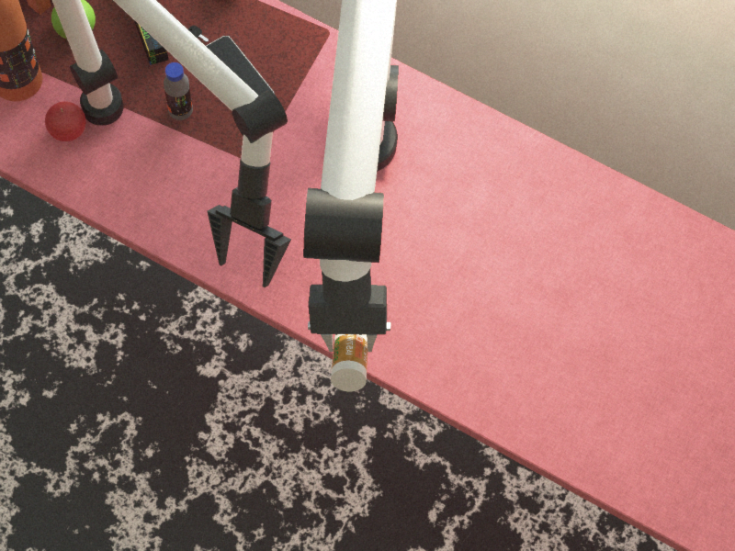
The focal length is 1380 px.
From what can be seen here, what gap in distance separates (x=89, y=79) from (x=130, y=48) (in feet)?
0.690

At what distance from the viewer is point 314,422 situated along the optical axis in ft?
9.848

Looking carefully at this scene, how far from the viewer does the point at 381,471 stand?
2.962m

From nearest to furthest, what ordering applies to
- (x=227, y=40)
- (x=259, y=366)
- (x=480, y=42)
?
(x=227, y=40) → (x=480, y=42) → (x=259, y=366)

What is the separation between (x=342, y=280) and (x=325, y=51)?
772 mm

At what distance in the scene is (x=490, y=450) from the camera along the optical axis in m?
2.992

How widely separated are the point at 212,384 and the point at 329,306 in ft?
3.869

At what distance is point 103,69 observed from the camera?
2.297m

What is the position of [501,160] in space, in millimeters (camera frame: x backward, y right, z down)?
(-2417, 235, -203)

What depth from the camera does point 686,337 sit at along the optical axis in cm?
229.1

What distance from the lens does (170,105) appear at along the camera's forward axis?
2385mm

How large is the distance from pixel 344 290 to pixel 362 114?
0.790 feet

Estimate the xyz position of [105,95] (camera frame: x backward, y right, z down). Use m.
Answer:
(-2.356, -0.449, -0.309)

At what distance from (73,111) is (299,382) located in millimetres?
929

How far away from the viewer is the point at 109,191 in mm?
2360

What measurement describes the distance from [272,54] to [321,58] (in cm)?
8.8

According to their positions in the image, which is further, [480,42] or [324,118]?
[480,42]

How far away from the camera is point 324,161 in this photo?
182.1cm

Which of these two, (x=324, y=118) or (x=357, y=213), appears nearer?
(x=357, y=213)

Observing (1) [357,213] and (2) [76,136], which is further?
(2) [76,136]

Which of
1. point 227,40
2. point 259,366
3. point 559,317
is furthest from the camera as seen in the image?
point 259,366

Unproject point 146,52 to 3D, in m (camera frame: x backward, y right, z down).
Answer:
(-2.456, -0.395, -0.398)

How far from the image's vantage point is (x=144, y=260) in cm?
314.6
